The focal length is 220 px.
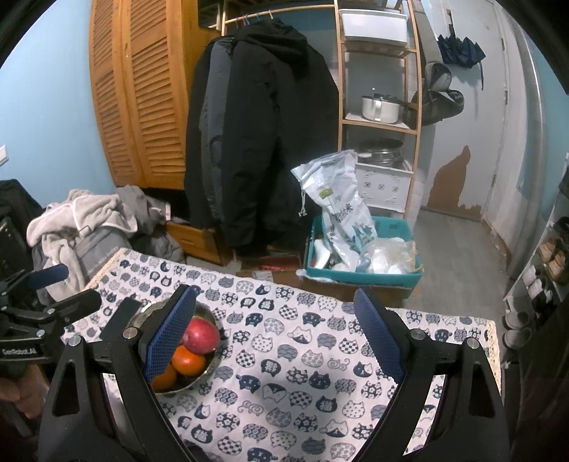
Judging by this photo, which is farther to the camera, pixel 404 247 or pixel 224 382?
pixel 404 247

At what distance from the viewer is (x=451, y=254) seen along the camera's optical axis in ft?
3.354

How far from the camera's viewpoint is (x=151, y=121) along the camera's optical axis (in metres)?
0.734

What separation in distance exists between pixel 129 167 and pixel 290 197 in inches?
34.51

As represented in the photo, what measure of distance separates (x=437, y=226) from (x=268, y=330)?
1468mm

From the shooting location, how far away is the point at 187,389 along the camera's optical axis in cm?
31.9

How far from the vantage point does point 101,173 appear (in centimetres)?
98.1

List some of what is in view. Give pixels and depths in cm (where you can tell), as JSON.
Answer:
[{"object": "red apple", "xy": [200, 336], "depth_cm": 32.4}, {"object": "bowl", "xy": [210, 316]}]

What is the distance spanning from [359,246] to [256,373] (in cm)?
45.7

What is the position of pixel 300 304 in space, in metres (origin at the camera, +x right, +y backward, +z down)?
(0.056, -0.465, 0.164)

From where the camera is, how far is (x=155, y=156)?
836 millimetres

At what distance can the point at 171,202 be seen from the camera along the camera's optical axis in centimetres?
111.5

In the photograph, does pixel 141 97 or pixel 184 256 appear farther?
pixel 184 256

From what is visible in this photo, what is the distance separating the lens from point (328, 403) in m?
0.294

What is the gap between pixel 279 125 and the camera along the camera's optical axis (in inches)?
23.24

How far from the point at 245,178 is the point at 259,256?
47.0 centimetres

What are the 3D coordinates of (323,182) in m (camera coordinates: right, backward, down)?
(0.132, -0.586, -0.132)

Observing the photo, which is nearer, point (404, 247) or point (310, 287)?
point (404, 247)
